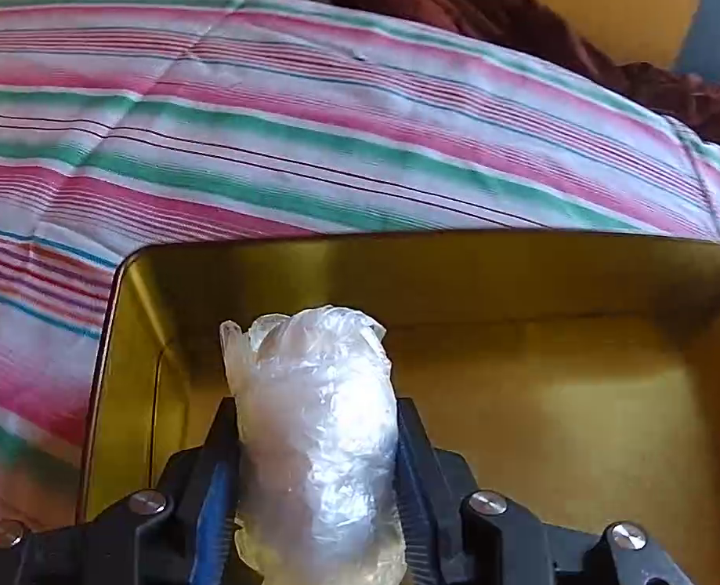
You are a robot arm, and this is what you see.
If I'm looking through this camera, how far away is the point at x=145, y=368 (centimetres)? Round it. 12 centimetres
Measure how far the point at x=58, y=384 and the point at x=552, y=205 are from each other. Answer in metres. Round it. 0.23 metres
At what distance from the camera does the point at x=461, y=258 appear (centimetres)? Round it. 14 centimetres
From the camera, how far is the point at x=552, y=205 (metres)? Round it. 0.22 metres
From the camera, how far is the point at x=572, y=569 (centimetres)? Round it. 7 centimetres
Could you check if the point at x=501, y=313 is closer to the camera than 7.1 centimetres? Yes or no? no
